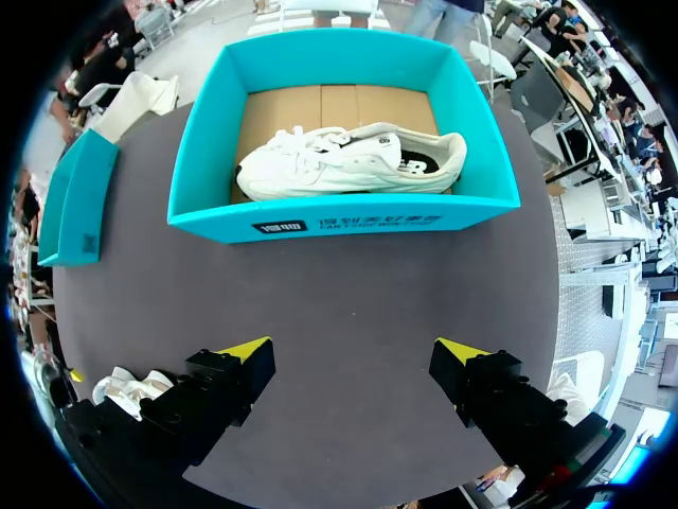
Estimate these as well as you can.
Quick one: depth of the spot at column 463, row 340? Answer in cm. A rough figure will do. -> About 32 cm.
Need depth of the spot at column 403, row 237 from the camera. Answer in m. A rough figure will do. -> Estimated at 0.32 m.
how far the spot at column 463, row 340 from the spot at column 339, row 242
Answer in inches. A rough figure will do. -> About 10 in apart.
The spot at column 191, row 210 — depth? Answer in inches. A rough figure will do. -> Depth: 7 in.
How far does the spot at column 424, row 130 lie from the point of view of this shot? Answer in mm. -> Close to 335 mm.
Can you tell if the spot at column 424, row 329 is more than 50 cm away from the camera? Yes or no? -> No
